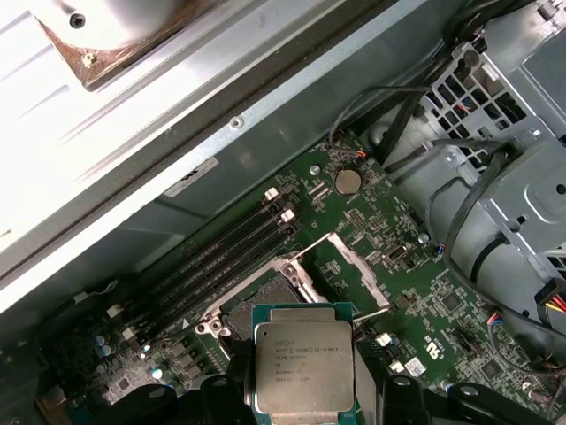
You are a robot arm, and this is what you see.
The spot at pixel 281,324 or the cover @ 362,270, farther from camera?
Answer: The cover @ 362,270
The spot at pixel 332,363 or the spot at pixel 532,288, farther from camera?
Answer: The spot at pixel 532,288
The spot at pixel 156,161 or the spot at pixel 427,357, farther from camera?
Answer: The spot at pixel 427,357
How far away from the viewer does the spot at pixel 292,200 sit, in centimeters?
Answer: Roughly 28.0 cm
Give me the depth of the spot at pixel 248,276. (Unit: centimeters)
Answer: Roughly 27.5 cm
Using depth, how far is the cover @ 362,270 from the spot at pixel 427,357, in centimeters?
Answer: Roughly 8.3 cm
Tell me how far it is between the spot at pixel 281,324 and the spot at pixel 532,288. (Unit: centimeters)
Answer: Roughly 24.4 cm
